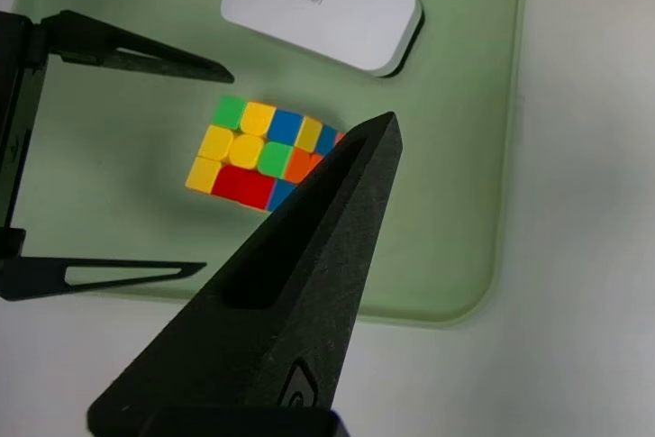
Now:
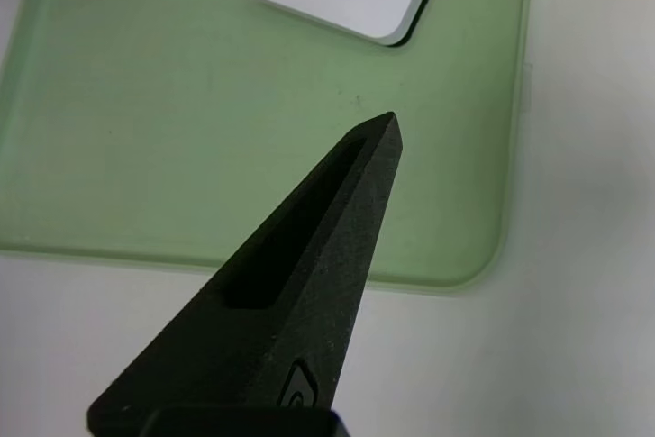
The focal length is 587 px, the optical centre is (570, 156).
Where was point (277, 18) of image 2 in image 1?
[268, 48]
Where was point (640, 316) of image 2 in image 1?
[635, 350]
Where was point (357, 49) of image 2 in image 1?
[350, 80]
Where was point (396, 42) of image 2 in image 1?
[389, 73]
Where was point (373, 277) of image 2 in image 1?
[367, 311]
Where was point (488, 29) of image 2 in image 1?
[481, 60]
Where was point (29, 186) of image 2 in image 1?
[15, 219]
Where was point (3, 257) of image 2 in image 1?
out of view
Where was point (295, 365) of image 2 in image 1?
on the gripper
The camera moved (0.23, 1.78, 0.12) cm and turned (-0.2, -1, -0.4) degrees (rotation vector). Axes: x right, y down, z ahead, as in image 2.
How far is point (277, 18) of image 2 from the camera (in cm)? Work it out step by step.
Match in image 1: (268, 48)
Lens distortion: small
With the camera's turn undone = (268, 48) rotated by (0.2, 1, 0.4) degrees = (281, 45)
Shift in y = 45 - 18 = 27 px
Pixels from centre = 45 - 156 = -111 px
Depth = (focal length * move down - pixels from centre * move ahead) / shift = (587 * 1.78 - (-111) * 0.12) / 27 = (1044.86 - (-13.32)) / 27 = 1058.18 / 27 = 39.2 cm
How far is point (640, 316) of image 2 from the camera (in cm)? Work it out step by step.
Match in image 1: (635, 350)
Lens distortion: small
With the camera's turn undone = (635, 350) rotated by (0.2, 1, 0.4) degrees = (644, 349)
Shift in y = 349 - 316 = 33 px
Pixels from centre = 349 - 156 = 193 px
Depth = (focal length * move down - pixels from centre * move ahead) / shift = (587 * 1.78 - 193 * 0.12) / 33 = (1044.86 - 23.16) / 33 = 1021.7 / 33 = 31.0 cm
